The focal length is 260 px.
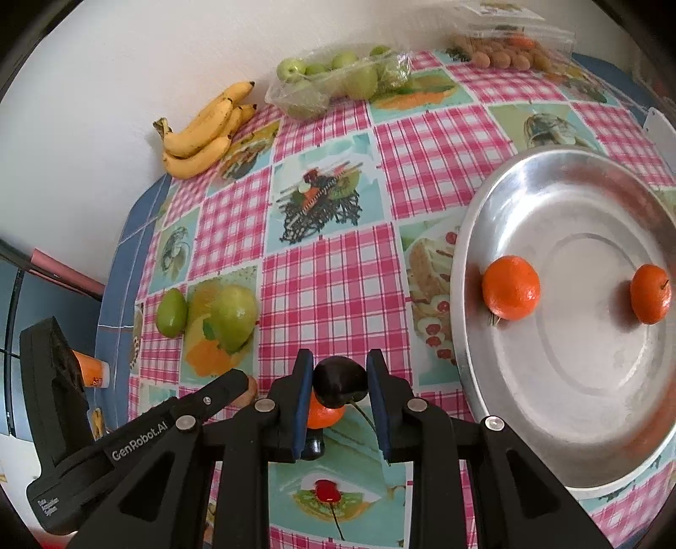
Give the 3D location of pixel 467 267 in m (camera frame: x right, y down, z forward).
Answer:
(0.072, -0.013, 0.130)

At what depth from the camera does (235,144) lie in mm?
359

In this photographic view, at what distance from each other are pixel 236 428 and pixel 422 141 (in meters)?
0.25

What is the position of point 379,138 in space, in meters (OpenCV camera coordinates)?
(0.043, -0.152, 0.226)

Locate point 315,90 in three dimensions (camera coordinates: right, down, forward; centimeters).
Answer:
(-2.4, -22.9, 23.1)

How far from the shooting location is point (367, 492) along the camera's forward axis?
137 millimetres

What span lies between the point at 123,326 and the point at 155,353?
0.17 m

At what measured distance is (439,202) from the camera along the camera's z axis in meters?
0.18

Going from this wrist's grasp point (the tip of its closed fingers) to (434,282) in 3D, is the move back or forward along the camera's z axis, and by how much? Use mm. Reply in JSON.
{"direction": "forward", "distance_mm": 38}

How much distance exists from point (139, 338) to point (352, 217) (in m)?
0.36

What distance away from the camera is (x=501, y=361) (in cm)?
12.9

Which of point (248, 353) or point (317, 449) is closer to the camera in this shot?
point (317, 449)

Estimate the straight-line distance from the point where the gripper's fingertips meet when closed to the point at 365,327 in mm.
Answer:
53

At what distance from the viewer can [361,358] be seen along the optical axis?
172 millimetres

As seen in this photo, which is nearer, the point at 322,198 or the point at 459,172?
the point at 459,172

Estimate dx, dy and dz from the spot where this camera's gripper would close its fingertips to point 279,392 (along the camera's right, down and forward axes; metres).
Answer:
(-0.021, 0.000, -0.044)

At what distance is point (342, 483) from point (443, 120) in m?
0.33

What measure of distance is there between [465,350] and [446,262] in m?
0.07

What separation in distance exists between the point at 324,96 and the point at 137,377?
46.4 centimetres

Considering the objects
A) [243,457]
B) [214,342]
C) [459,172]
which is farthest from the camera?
[214,342]

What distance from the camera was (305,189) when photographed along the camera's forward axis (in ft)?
0.80

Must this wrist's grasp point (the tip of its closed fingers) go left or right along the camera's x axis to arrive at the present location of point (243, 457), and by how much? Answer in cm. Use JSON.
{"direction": "left", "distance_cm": 2.4}

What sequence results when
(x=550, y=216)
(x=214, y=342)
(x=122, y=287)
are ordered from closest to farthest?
(x=550, y=216) → (x=214, y=342) → (x=122, y=287)

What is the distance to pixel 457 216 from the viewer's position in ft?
0.56

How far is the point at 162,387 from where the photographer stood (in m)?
0.26

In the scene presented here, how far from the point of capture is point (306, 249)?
22.0cm

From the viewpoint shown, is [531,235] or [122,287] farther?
[122,287]
